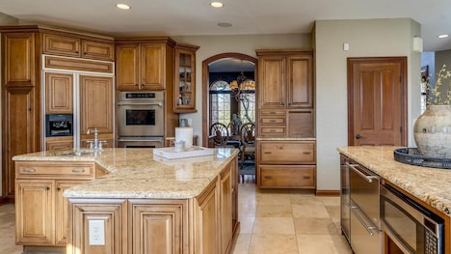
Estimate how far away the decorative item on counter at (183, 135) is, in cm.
231.6
